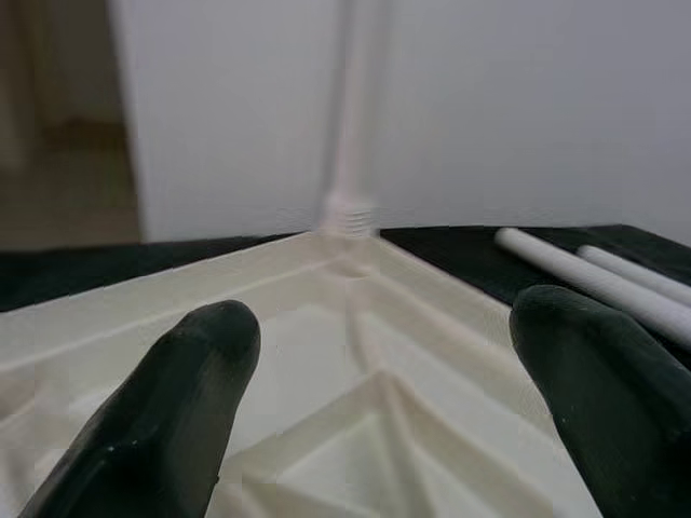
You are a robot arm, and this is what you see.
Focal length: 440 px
Operator: how far behind the surface at (204, 328), depth-wise, is the surface at (170, 82), in meters? Number only.
Robot: 0.278
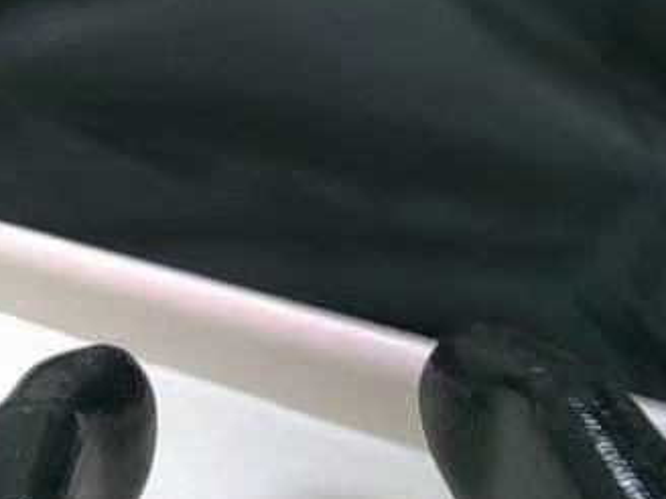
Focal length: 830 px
Operator: how far behind the surface at (15, 445), depth-wise, is the surface at (295, 394), in meters? Number only.
Robot: 0.085
